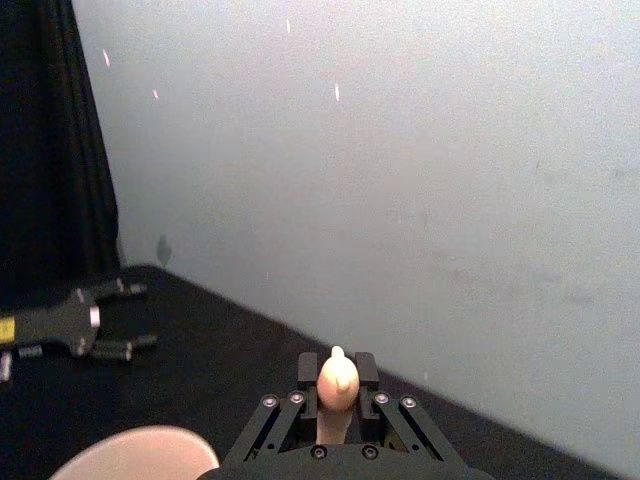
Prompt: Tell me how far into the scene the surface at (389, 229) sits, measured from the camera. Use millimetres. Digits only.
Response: 482

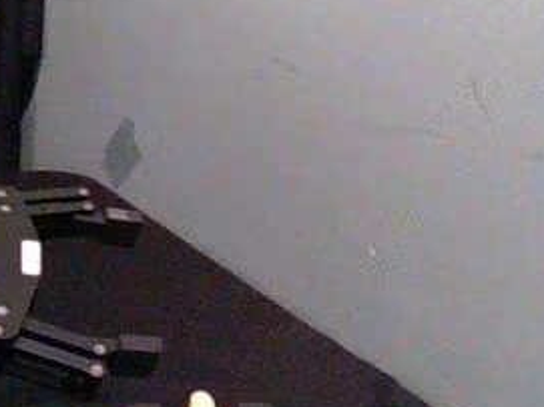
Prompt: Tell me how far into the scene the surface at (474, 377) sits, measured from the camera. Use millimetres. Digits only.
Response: 513

